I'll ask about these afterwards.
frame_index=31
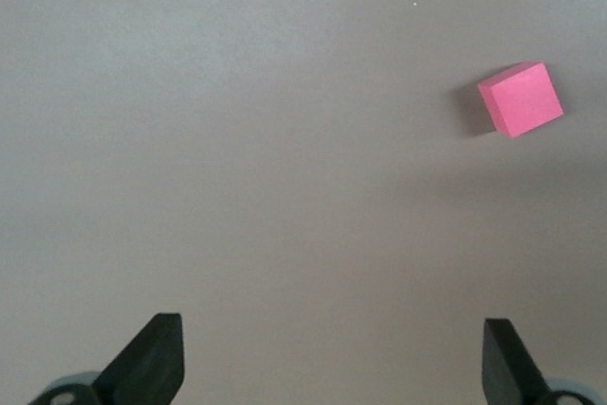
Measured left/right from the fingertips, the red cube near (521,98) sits 17.0 cm right.
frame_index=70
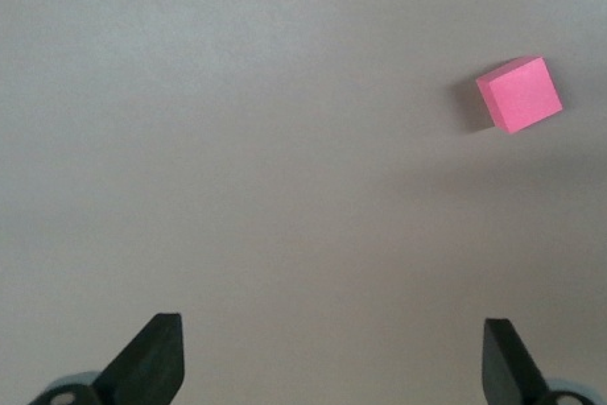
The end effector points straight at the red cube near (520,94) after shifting 16.7 cm right and 9.1 cm up.
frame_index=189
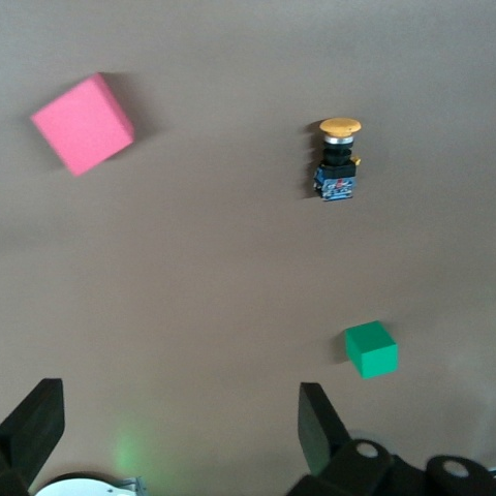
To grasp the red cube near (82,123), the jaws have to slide left.
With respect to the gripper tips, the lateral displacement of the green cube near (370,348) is 22.3 cm right.
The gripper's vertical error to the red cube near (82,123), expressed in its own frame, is 15.3 cm up.
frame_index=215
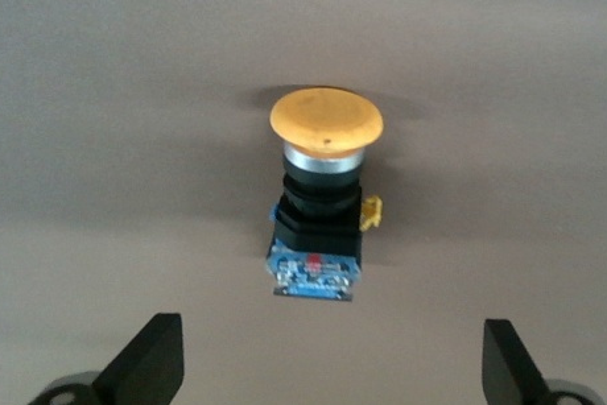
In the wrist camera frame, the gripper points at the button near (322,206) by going up.
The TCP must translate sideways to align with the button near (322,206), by 0.5 cm left.
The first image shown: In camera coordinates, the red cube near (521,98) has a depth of 52.4 cm.
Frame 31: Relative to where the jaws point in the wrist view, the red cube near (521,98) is 8.7 cm up.
